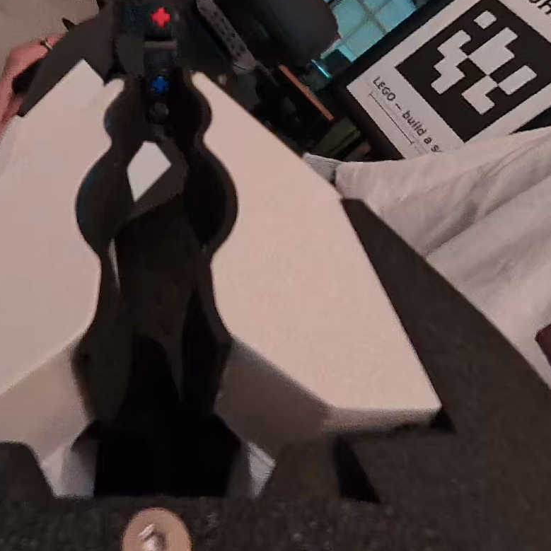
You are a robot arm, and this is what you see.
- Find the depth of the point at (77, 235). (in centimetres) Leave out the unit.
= 8.4
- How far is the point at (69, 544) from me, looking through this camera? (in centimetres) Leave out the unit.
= 5.4
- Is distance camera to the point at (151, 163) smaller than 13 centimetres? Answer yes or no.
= no
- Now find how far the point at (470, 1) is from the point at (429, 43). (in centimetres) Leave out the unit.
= 7.3
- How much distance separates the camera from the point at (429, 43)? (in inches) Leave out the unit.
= 31.1
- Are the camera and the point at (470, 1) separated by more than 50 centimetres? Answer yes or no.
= yes
